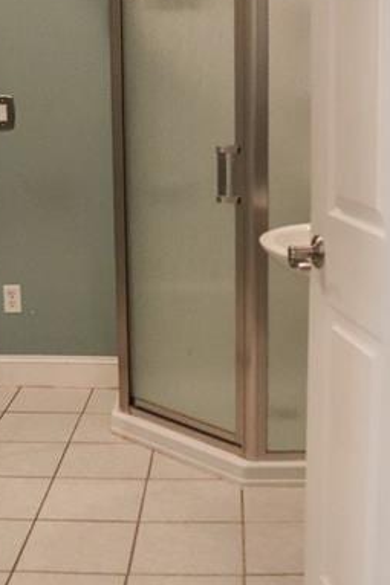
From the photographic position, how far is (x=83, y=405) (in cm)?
351

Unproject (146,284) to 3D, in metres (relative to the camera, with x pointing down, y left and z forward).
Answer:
(-0.03, 0.17, 3.07)

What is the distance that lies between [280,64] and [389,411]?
1.39m

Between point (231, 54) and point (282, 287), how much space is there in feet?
2.39

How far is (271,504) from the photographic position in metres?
2.68

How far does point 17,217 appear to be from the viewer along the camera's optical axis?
3579 millimetres

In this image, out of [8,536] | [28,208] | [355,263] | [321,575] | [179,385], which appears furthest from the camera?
[28,208]

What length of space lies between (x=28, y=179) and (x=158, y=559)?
5.74 ft

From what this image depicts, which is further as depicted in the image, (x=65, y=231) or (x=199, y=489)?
(x=65, y=231)

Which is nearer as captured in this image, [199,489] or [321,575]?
[321,575]

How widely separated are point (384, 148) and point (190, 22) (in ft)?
4.82

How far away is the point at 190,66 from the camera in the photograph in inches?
108

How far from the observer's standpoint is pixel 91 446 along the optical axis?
3116 millimetres

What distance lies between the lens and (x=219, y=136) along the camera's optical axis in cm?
273

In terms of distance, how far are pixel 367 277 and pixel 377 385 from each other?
189 millimetres

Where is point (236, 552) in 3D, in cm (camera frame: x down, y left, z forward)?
(70, -11, 241)

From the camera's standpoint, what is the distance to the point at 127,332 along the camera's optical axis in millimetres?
3145

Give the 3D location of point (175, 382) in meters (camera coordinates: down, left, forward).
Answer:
(0.31, 0.07, 3.05)

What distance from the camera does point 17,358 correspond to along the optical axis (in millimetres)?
3701

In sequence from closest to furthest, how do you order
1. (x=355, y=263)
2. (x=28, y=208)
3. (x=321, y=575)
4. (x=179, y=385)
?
(x=355, y=263)
(x=321, y=575)
(x=179, y=385)
(x=28, y=208)

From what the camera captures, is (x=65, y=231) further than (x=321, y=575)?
Yes

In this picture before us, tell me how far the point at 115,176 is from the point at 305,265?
4.38ft

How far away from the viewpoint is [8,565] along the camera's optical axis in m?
2.35
